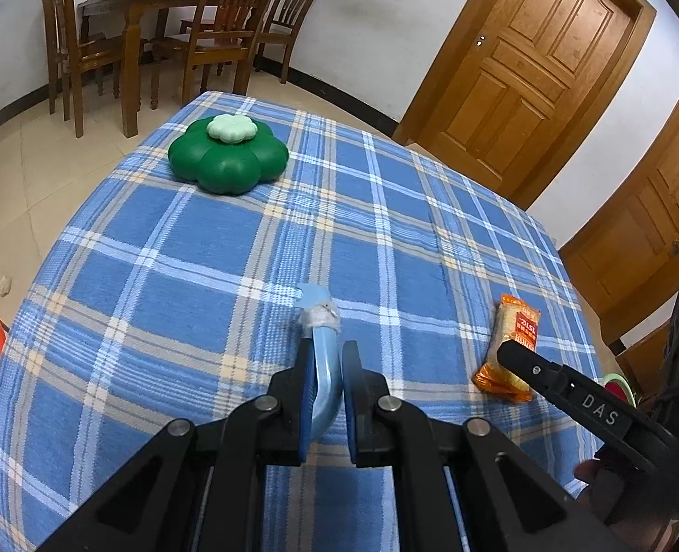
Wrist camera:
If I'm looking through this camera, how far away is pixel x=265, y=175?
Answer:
204 mm
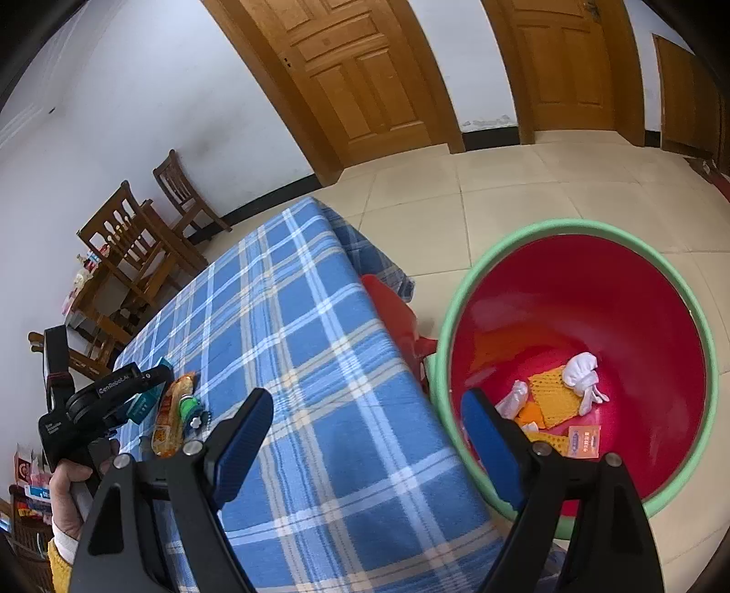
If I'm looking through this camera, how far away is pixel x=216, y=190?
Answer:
1887 mm
